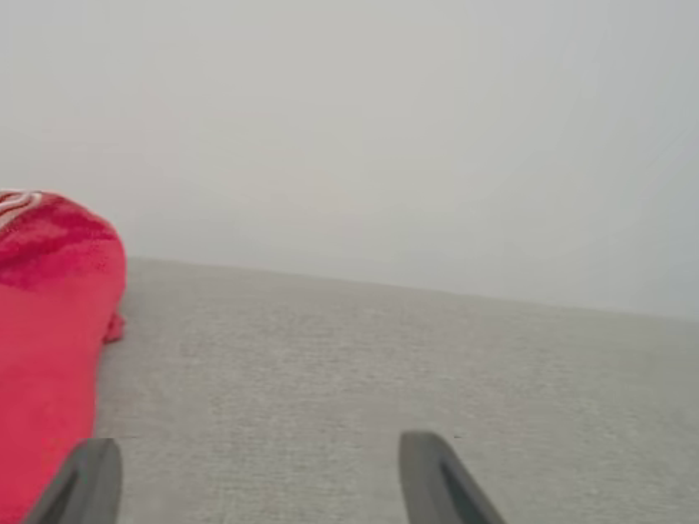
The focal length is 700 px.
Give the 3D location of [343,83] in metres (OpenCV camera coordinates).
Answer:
(-0.008, -0.148, 0.629)

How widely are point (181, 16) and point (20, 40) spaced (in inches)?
5.24

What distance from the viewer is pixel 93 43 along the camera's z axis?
591mm

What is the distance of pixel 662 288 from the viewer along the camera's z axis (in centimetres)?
73.4

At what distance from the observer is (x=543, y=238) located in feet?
2.298

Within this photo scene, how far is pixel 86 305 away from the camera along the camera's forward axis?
32.4 cm

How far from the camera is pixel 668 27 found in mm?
644

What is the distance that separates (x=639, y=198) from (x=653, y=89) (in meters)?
0.095

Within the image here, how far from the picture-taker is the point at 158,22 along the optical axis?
593 mm

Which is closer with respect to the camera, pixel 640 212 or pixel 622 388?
pixel 622 388

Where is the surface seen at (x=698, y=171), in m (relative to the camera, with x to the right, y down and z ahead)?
(0.313, -0.079, 0.692)

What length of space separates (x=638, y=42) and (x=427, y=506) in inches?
25.11

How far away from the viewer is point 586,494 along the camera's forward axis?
28.7 cm

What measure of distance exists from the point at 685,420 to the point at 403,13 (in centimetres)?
40.1

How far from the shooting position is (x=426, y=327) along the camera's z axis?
1.348 feet

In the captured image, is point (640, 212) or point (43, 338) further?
point (640, 212)

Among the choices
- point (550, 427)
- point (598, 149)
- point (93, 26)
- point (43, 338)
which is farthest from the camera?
point (598, 149)

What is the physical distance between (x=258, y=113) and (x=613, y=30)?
0.301 metres

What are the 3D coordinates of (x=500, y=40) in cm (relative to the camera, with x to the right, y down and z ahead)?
(12.1, -17.9, 63.3)

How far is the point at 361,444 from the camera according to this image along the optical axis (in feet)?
0.968

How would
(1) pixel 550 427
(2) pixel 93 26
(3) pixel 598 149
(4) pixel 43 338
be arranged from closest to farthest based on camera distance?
(4) pixel 43 338
(1) pixel 550 427
(2) pixel 93 26
(3) pixel 598 149

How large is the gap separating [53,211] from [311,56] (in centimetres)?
31.8

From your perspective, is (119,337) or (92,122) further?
(92,122)
